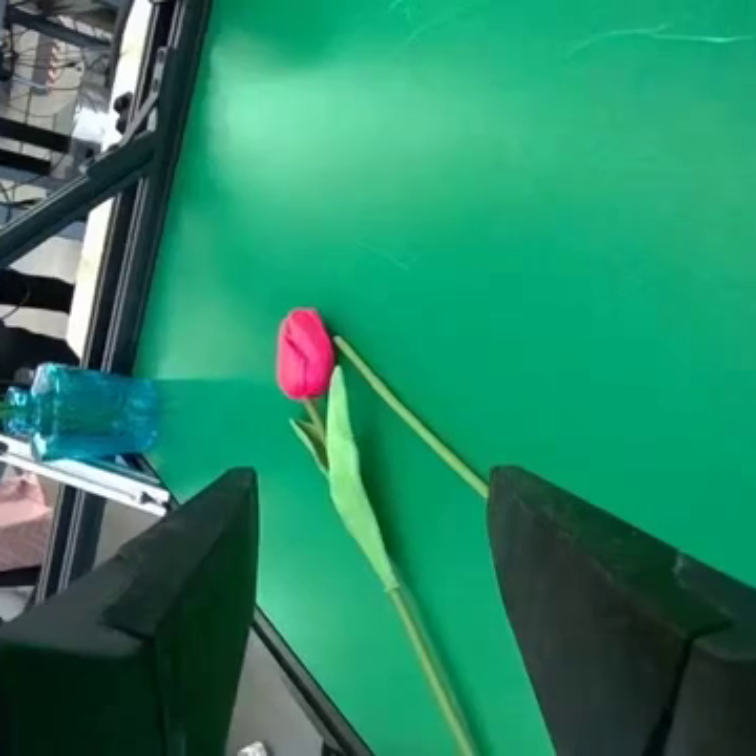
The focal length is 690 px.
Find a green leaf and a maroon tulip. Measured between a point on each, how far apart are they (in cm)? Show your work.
Green leaf: pixel (343, 450), depth ≈ 30.5 cm
Maroon tulip: pixel (305, 360), depth ≈ 33.0 cm
Difference in the image plane ≈ 4.4 cm
Depth difference = 33.0 - 30.5 = 2.5 cm
Straight-line distance = √(difference in the image plane² + depth difference²) = √(4.4² + 2.5²) = 5.1 cm
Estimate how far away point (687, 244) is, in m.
0.204
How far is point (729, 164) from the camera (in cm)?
19.6
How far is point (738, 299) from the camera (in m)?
0.192
